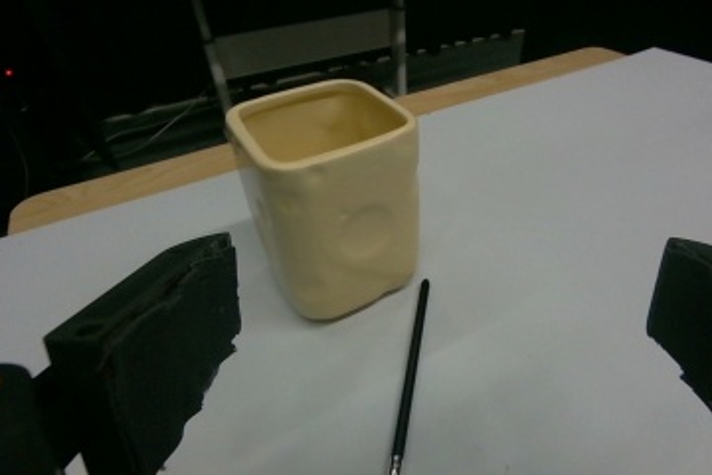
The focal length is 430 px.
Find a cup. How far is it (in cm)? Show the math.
Position in the image: (323, 135)
Endpoints: (310, 85), (371, 302)
Apparent span = √((371 − 310)² + (302 − 85)²) = 225 px
Actual span ≈ 13.2 cm
Depth = focal length × actual span / apparent span = 430 × 13.2 / 225 = 25.2 cm
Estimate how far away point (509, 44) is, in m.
2.544
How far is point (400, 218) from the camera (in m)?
0.233
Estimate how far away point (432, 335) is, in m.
0.249
